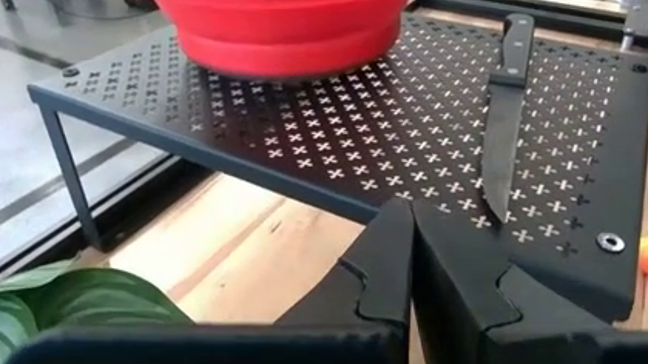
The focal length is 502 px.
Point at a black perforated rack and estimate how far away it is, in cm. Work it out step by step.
Position in the image: (328, 127)
Endpoints: (32, 98), (644, 186)
Span in the image = sqrt((644 - 32)^2 + (186 - 98)^2) = 618 px
Physical span: about 32.1 cm
Distance from the camera = focal length * physical span / span in the image = 502 * 32.1 / 618 = 26.1 cm
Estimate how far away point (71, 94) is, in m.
0.274
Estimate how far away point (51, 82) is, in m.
0.286
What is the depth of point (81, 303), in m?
0.187
